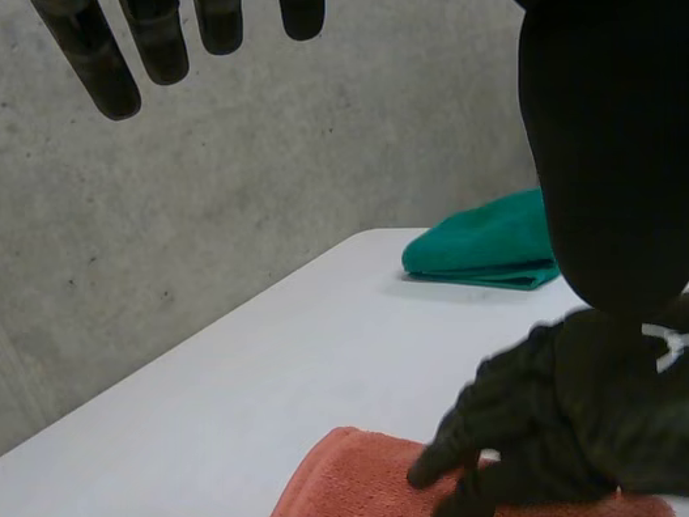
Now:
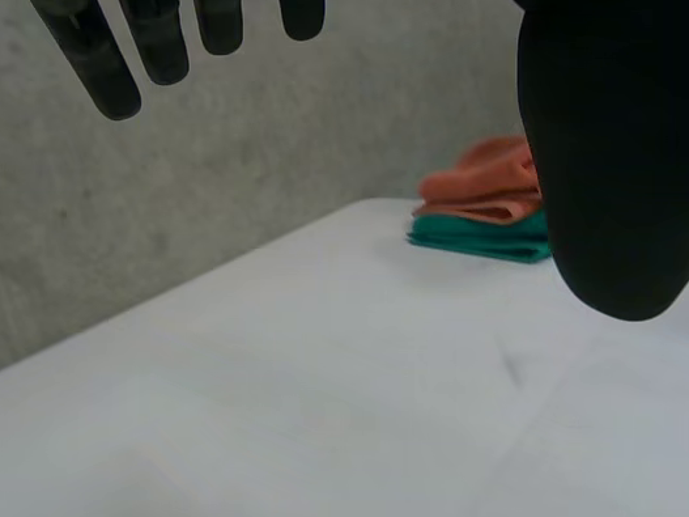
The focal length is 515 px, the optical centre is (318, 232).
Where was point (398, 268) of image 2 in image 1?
[401, 305]
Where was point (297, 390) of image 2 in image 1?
[316, 445]
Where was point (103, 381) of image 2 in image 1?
[125, 448]
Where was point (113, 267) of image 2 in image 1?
[123, 328]
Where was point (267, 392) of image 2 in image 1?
[286, 448]
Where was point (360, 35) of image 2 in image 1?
[342, 73]
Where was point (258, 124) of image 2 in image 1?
[252, 171]
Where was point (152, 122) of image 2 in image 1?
[150, 182]
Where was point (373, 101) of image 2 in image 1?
[361, 134]
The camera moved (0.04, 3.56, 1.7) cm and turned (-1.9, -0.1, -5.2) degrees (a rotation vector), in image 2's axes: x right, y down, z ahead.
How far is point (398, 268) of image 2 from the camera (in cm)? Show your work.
In image 1: (401, 305)
Lens distortion: small
Without the rotation = (401, 305) rotated by (1.9, 0.1, 5.2) degrees = (395, 295)
Shift in y = 295 - 268 = 27 px
Pixels from centre = 295 - 232 = 63 px
Depth = (focal length * move down - pixels from centre * move ahead) / shift = (515 * 3.56 - 63 * 1.7) / 27 = (1833.4 - 107.1) / 27 = 1726.3 / 27 = 63.9 cm
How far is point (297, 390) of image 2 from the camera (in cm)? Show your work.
In image 1: (316, 445)
Lens distortion: small
Without the rotation = (316, 445) rotated by (1.9, 0.1, 5.2) degrees = (299, 424)
Shift in y = 424 - 390 = 34 px
Pixels from centre = 424 - 232 = 192 px
Depth = (focal length * move down - pixels from centre * move ahead) / shift = (515 * 3.56 - 192 * 1.7) / 34 = (1833.4 - 326.4) / 34 = 1507 / 34 = 44.3 cm
